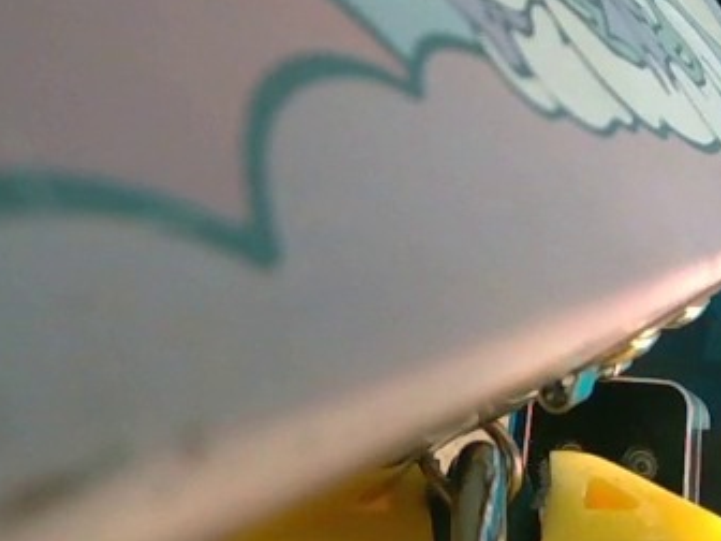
Taking depth into account, the metal shackle @ x=479, y=533 and point x=488, y=486 are 0.4 cm apart.
Going straight from point x=518, y=486 to point x=593, y=535 covers 1.1 cm.
The range from the camera to the metal shackle @ x=479, y=533 is 7.1 cm.
Point x=488, y=486 is at a depth of 7.4 cm.
Comparing point x=595, y=400 and point x=518, y=486, the smaller distance from the camera belongs to point x=518, y=486.
The depth at point x=681, y=492 is 19.6 cm.
From the camera's viewpoint, the closer of point x=99, y=269 and point x=653, y=527 is point x=99, y=269.
The estimated distance from point x=99, y=269 to point x=681, y=492 is 18.6 cm.
